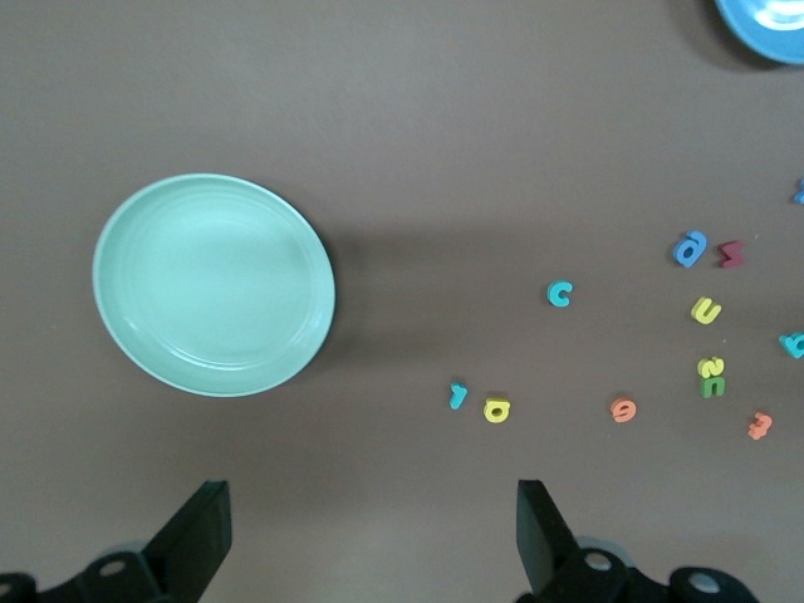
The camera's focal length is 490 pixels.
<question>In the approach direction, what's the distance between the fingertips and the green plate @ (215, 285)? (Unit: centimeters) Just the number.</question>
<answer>27.4</answer>
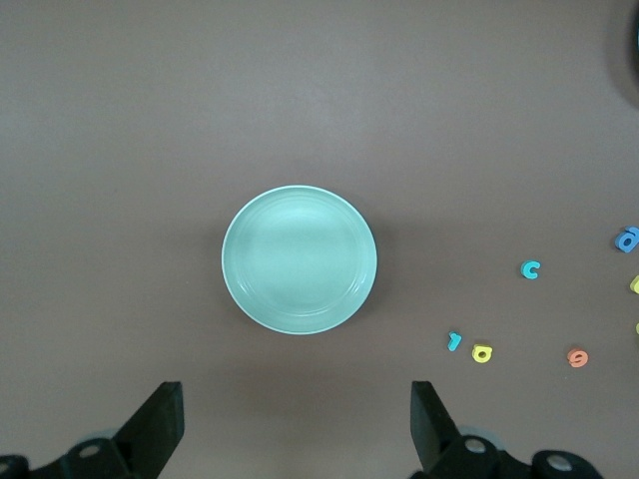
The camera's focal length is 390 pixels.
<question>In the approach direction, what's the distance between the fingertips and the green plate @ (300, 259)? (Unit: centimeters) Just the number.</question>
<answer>35.3</answer>
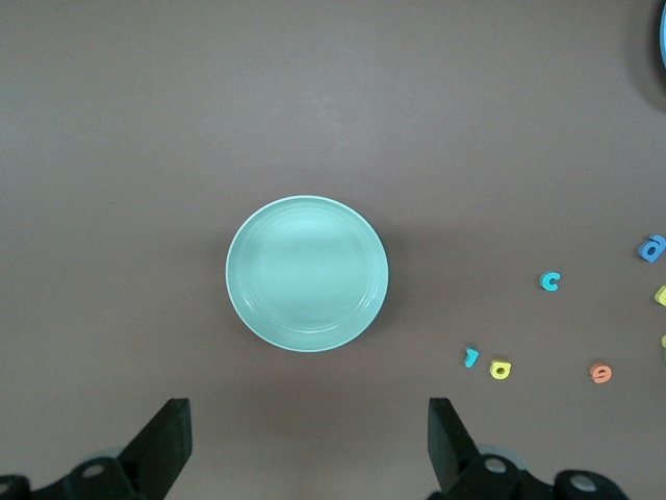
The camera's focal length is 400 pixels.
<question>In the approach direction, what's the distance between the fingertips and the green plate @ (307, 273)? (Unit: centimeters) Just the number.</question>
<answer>35.0</answer>
